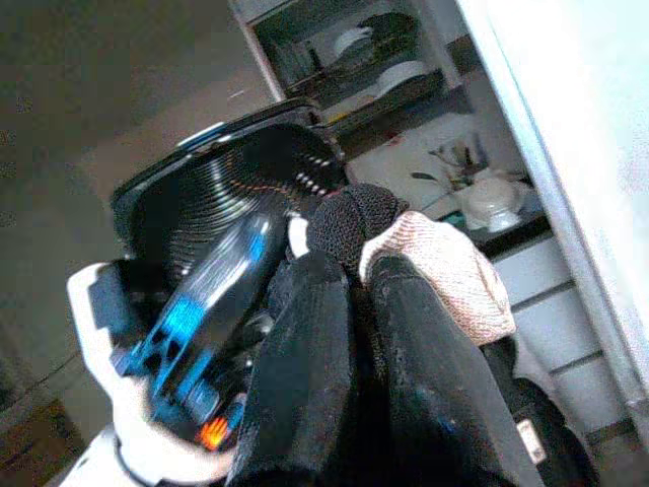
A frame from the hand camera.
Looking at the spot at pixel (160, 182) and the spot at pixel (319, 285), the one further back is the spot at pixel (160, 182).
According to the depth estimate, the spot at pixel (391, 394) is 6.1 centimetres from the camera.
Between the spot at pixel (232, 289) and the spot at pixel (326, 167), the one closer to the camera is the spot at pixel (232, 289).
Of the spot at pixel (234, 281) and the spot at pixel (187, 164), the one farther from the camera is the spot at pixel (187, 164).
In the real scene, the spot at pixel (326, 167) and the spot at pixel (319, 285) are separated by 70.3 centimetres, point to point.
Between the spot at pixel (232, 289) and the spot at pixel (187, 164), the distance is 70.3 centimetres.
